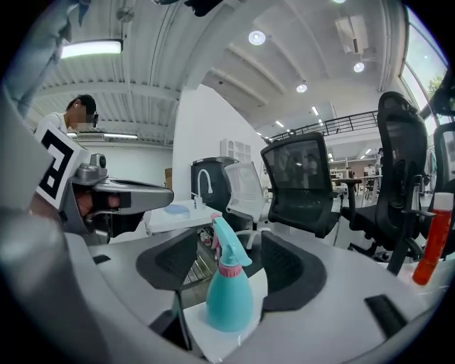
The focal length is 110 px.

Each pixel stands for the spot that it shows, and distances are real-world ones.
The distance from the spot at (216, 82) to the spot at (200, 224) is 5.90 metres.
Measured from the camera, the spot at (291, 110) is 4.36 metres away.
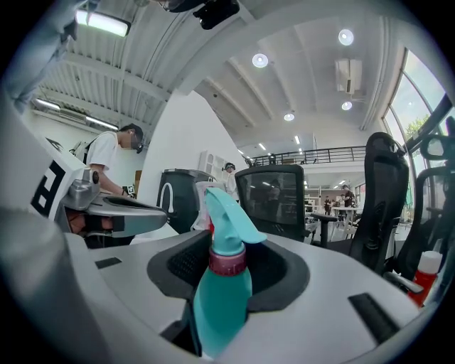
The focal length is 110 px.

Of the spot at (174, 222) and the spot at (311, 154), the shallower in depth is the spot at (174, 222).
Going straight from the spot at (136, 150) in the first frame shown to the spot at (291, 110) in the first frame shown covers 7.30 metres.
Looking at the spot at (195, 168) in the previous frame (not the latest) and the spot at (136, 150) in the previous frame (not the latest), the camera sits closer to the spot at (195, 168) in the previous frame (not the latest).
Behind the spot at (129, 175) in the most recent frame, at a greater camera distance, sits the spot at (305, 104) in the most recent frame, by 0.66 metres.
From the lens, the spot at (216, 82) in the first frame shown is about 4.02 metres away.
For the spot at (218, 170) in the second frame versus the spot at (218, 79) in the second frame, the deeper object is the spot at (218, 79) in the second frame.
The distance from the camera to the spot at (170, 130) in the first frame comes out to 2.89 metres.
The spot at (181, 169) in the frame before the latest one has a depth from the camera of 1.42 metres.
